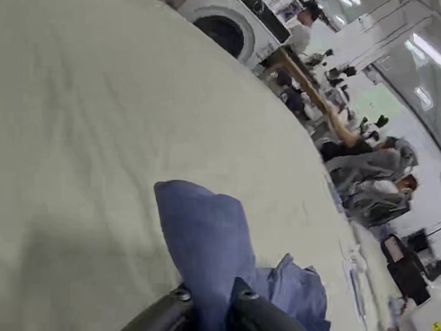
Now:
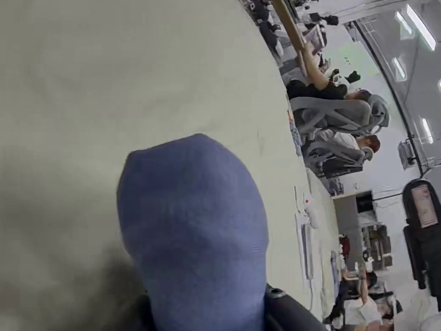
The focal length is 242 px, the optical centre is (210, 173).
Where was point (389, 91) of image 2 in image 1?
[420, 124]
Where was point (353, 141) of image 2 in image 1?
[391, 186]
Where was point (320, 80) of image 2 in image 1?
[350, 138]
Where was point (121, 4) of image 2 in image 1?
[204, 136]
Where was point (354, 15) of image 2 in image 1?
[369, 58]
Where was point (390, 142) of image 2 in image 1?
[430, 175]
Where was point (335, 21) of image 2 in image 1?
[353, 71]
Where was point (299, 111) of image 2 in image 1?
[335, 171]
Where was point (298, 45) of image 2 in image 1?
[324, 110]
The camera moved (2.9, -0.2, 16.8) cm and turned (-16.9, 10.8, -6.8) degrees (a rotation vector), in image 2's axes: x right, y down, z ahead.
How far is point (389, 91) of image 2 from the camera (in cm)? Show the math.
In image 1: (420, 124)
Lens distortion: too large to triangulate
Depth by eye ≈ 659.7 cm
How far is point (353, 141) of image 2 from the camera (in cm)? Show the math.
In image 1: (391, 186)
Lens distortion: too large to triangulate
Depth by eye ≈ 190.7 cm
